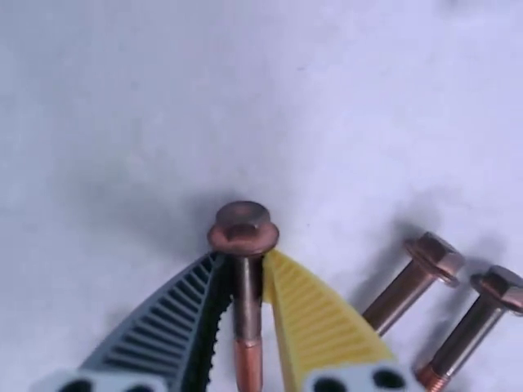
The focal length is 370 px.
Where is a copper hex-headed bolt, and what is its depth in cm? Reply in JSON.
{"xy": [436, 260], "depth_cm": 11.9}
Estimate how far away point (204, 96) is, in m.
0.106
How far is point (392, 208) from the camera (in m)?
0.126
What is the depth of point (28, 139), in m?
0.103
